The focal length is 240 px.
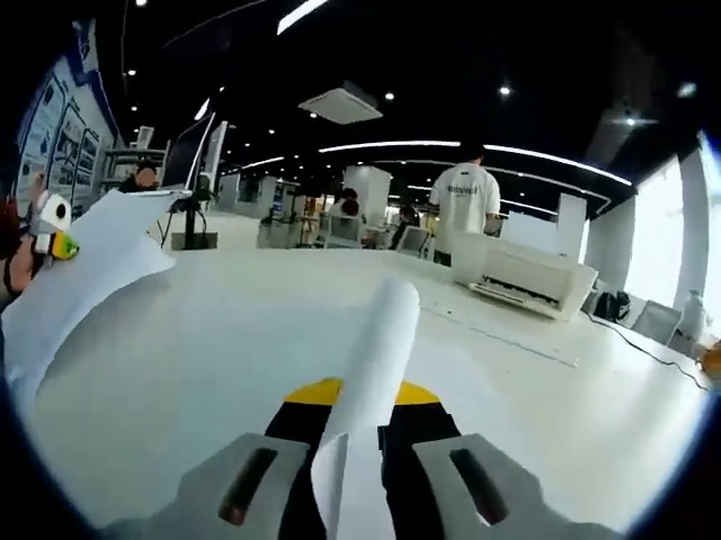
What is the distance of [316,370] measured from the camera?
0.18 m

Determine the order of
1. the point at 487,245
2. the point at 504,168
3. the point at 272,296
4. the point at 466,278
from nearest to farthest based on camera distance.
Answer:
the point at 272,296 < the point at 487,245 < the point at 466,278 < the point at 504,168

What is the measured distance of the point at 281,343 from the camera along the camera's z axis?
0.665 feet

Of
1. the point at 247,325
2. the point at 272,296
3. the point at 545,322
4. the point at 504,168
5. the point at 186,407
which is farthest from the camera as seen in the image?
the point at 504,168

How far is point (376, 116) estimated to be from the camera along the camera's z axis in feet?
9.54

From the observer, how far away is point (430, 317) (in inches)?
13.45

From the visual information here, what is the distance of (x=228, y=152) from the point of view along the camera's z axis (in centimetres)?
470.7

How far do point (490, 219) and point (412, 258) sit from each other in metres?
0.92

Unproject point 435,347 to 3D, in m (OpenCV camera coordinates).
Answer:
(0.083, 0.083, 0.249)

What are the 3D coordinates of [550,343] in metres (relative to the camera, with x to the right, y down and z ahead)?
(0.312, 0.116, 0.287)

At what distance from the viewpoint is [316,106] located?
2.77 m

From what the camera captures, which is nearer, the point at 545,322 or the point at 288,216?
the point at 545,322

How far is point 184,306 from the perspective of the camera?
0.21 metres

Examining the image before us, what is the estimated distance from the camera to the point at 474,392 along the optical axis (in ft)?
0.56

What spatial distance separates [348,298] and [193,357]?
0.24 m

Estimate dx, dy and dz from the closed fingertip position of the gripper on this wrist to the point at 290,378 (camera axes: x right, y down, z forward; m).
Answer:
(-0.064, 0.023, 0.031)

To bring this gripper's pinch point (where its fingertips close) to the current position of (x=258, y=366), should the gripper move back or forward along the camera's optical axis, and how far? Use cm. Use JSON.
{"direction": "forward", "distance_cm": 3.5}

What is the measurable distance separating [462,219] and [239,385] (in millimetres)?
1749

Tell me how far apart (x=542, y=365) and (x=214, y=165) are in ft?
12.10

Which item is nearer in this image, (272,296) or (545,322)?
(272,296)

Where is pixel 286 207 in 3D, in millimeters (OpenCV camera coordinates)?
(-1686, -1497, 5071)

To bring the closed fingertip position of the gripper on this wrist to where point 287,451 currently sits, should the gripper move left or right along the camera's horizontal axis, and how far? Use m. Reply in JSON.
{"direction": "left", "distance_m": 0.033}

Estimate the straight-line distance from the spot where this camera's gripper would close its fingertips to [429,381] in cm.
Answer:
8.3

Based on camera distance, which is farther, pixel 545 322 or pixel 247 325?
pixel 545 322

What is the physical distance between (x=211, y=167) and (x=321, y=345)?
3561 mm

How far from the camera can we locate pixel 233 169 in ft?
15.85

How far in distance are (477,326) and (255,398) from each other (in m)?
0.32
